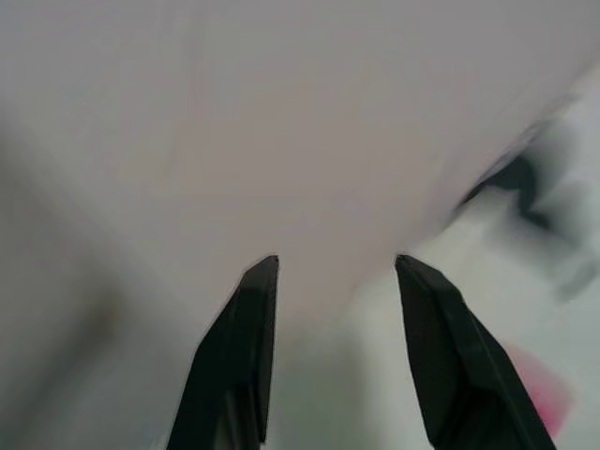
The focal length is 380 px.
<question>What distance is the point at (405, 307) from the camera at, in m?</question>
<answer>approximately 0.103 m</answer>
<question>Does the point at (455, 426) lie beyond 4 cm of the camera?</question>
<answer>yes</answer>
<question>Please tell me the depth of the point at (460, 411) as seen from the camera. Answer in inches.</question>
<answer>approximately 2.8 in</answer>
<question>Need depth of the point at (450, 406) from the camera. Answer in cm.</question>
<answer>approximately 7.3 cm</answer>
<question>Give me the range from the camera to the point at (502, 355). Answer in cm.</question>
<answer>approximately 7.1 cm</answer>
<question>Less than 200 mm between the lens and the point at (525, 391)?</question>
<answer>yes</answer>
